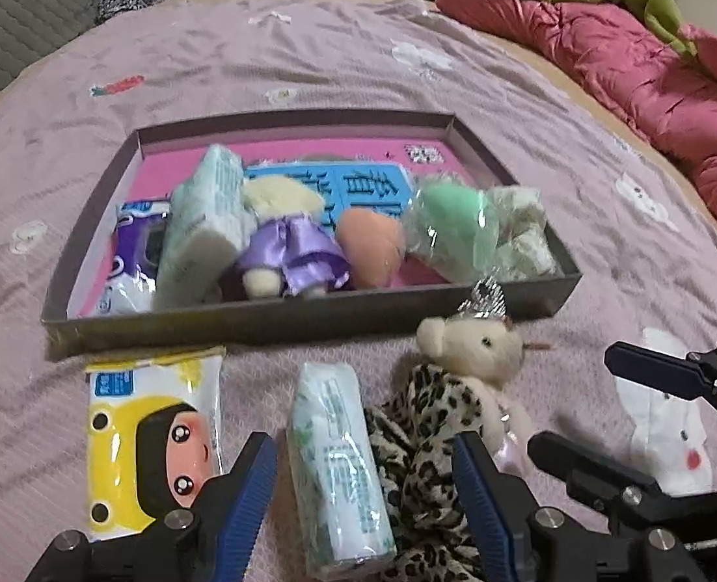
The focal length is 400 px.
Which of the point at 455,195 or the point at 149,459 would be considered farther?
the point at 455,195

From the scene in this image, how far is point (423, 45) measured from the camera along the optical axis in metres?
0.579

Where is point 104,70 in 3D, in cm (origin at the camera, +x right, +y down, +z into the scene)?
(-37.2, -33.9, 43.7)

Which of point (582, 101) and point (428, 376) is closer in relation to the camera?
point (428, 376)

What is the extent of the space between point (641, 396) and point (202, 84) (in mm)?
518

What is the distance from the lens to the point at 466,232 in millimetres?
203

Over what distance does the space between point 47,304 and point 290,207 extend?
0.143 metres

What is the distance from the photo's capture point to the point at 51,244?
0.748ft

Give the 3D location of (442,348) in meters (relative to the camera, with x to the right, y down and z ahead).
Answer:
(0.037, 0.025, 0.173)

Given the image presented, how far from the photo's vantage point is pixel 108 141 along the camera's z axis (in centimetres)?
32.1

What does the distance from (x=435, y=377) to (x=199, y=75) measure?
17.87 inches

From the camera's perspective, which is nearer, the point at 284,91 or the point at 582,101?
the point at 284,91

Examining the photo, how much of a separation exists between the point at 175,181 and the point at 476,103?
13.70 inches

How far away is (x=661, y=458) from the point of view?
0.173 m

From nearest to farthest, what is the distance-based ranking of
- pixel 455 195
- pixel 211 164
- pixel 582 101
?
1. pixel 211 164
2. pixel 455 195
3. pixel 582 101

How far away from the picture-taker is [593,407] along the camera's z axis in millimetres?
196

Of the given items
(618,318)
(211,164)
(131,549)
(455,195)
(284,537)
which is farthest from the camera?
(618,318)

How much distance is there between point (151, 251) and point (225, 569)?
0.180 m

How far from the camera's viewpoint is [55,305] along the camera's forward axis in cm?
16.9

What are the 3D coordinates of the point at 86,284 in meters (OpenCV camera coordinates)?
(-0.166, -0.009, 0.204)

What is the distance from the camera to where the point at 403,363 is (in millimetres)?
196

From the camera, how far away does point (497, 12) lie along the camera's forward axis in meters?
0.789

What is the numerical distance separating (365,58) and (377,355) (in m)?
0.471
